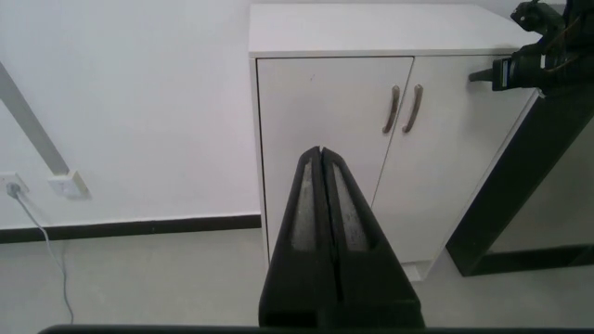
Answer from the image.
Prompt: What's the distance from my viewpoint to the surface at (67, 209), in inches?
Response: Approximately 39.0 in.

Prompt: Please compute the straight-line distance between the surface at (239, 58) and the surface at (100, 211). Report lengths in inches.
Response: Just about 28.2 in.

Prompt: distance camera the surface at (39, 35)
Report lengths in inches.
Response: The camera is 25.3 in from the surface at (39, 35).

Prompt: How far from the camera would you say the surface at (564, 109) is, in inches?
Response: 24.8 in or so.

Prompt: Which is closer to where the photo was taken from, the surface at (239, 58) or the surface at (458, 16)?
Response: The surface at (458, 16) is the nearer one.

Prompt: Which is nearer to the camera, would you say: the surface at (397, 151) or the surface at (100, 211)?
Response: Closer: the surface at (397, 151)

Prompt: how far away is the surface at (397, 151) from the surface at (39, 35)
Report lengths in inches.
Response: The distance is about 30.9 in.

Prompt: Measure how far the surface at (458, 16) and the surface at (67, 209) are from each other. Report lengths in inches.
Response: The distance is about 48.0 in.

